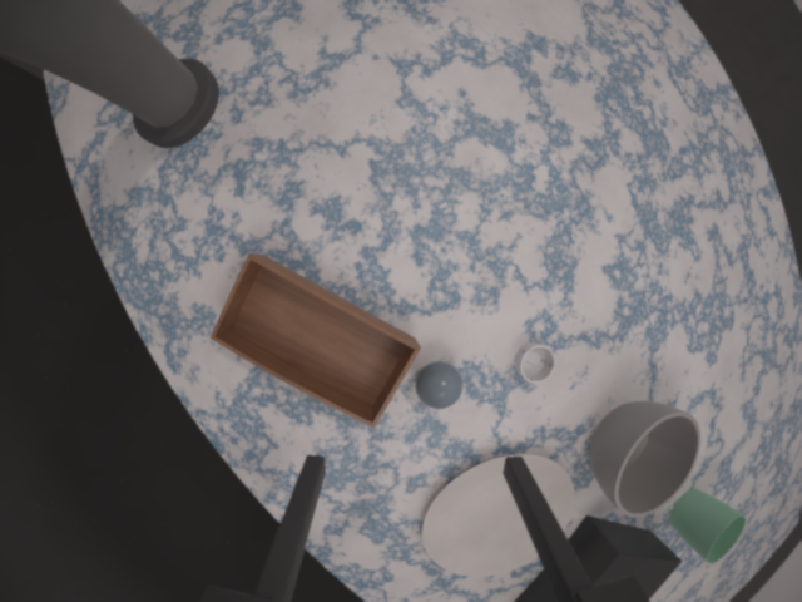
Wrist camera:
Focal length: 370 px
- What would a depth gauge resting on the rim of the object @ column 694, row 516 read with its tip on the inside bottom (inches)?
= 4
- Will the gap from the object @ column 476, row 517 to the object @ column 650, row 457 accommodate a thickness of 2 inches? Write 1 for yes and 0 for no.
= 0
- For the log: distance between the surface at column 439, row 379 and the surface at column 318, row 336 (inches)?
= 4
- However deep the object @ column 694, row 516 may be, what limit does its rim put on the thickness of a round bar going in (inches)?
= 3
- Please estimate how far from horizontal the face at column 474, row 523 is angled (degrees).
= 0
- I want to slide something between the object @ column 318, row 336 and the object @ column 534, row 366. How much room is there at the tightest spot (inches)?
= 4
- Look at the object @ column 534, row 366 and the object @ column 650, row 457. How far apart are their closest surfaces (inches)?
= 4
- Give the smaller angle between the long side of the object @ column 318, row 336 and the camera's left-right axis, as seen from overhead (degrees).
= 29
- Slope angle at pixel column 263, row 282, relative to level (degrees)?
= 1
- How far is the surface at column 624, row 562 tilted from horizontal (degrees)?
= 0
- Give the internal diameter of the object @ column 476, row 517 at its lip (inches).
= 6
